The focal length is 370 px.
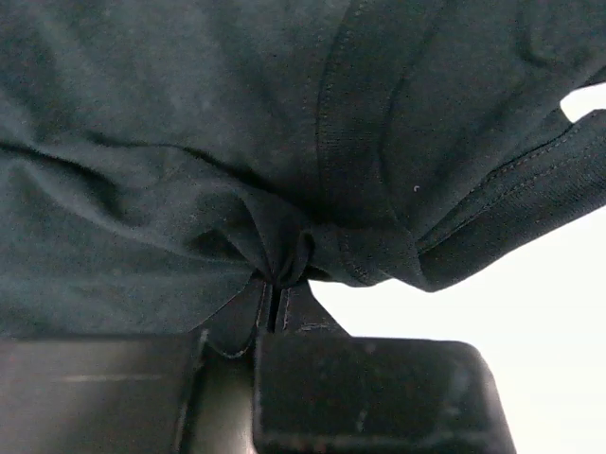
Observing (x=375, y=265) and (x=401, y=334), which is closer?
(x=375, y=265)

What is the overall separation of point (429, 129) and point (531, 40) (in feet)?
0.116

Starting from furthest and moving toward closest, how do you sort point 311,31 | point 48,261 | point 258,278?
point 48,261, point 258,278, point 311,31

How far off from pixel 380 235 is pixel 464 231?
30 millimetres

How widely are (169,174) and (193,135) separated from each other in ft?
0.057

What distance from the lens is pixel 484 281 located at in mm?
147

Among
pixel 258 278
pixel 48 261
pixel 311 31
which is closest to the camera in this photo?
pixel 311 31

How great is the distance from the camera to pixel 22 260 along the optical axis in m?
0.146

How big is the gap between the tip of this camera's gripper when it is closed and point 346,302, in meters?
0.030

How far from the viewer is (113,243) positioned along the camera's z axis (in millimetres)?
143

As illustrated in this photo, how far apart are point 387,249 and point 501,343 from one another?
8.1 cm

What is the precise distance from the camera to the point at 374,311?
0.157 m

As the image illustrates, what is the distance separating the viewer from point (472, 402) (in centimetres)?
3.1

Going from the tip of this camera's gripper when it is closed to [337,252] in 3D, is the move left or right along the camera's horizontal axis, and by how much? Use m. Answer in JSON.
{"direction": "right", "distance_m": 0.020}

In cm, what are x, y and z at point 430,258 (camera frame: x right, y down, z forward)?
(4.9, 1.0, 13.6)

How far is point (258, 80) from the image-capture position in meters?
0.113

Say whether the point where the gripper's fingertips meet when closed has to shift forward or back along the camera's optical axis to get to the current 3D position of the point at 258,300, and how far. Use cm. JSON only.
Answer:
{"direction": "back", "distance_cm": 4.8}

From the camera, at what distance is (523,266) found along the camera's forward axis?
14.3 cm

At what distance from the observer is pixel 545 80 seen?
108 millimetres

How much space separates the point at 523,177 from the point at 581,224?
3.3 centimetres

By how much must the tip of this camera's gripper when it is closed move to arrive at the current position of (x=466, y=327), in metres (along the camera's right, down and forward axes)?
(0.079, 0.025, 0.011)

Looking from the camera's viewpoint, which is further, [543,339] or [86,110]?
[543,339]

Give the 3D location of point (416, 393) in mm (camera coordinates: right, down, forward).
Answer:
(10, 14, 31)

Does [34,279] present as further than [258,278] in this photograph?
Yes

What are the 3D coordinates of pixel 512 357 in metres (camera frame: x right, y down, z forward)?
(0.099, 0.058, 0.168)

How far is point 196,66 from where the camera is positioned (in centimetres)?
11.1

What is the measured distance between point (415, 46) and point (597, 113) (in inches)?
2.33
